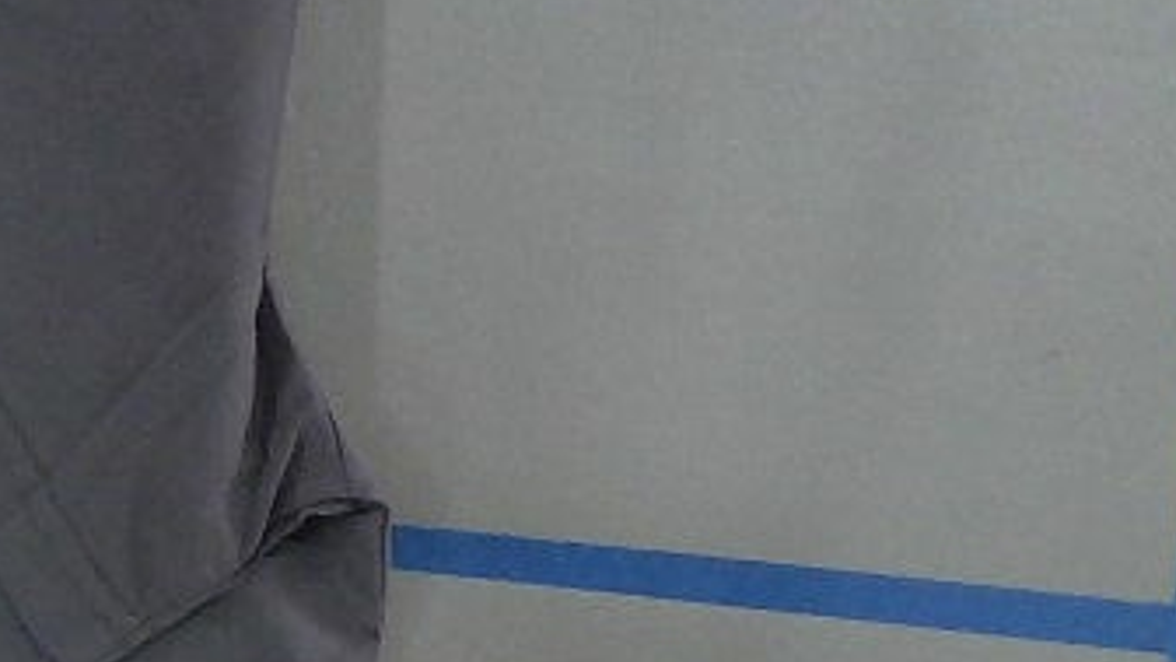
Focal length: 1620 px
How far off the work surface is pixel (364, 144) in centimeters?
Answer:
It's 0.0 centimetres up.
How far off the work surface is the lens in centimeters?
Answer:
The camera is at 33.5 centimetres.
